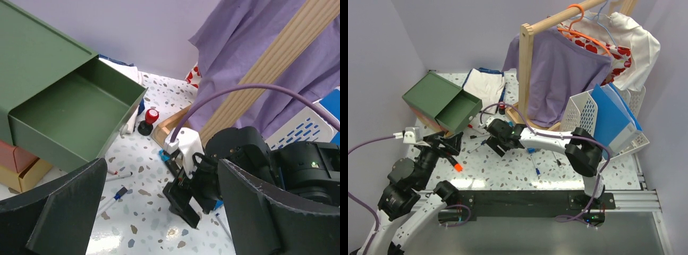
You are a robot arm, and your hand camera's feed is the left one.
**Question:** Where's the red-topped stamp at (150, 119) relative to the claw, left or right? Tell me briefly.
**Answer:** Left.

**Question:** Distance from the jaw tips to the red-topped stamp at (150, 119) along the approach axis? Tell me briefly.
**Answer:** Close to 29.9cm.

